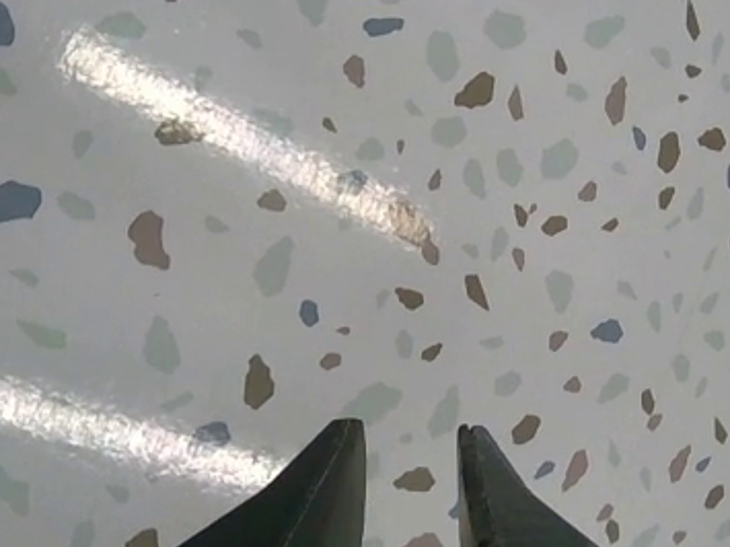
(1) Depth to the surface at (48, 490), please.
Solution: around 26.3 centimetres
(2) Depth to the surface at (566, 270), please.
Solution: around 34.5 centimetres
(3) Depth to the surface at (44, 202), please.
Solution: around 25.2 centimetres
